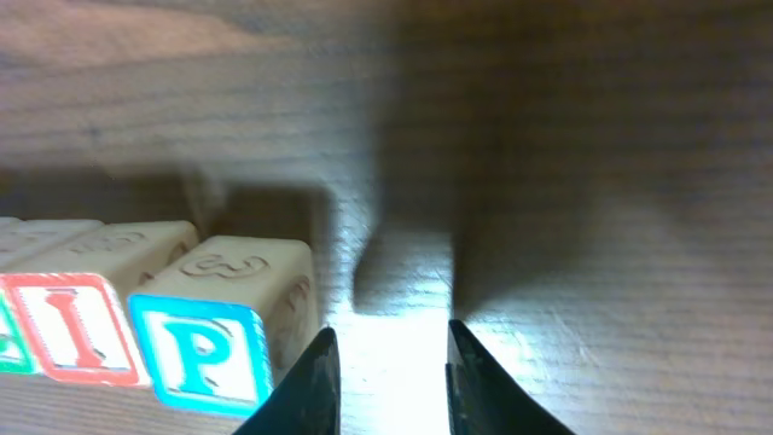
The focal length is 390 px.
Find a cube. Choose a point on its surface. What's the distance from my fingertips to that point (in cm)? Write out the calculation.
Where the fingertips would meet: pixel (381, 359), depth ≈ 9.5 cm
Cube: pixel (232, 294), depth ≈ 8.0 cm
Forward = object depth − fingertip depth = 8.0 − 9.5 = -1.5 cm
Right of the fingertips ≈ -3.1 cm
Down from the fingertips ≈ -1.9 cm
Straight-line distance = √(forward² + right² + down²) = √((-1.5)² + (-3.1)² + (-1.9)²) = 3.9 cm
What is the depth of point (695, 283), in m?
0.087
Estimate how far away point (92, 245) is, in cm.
9.7
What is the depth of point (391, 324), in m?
0.107
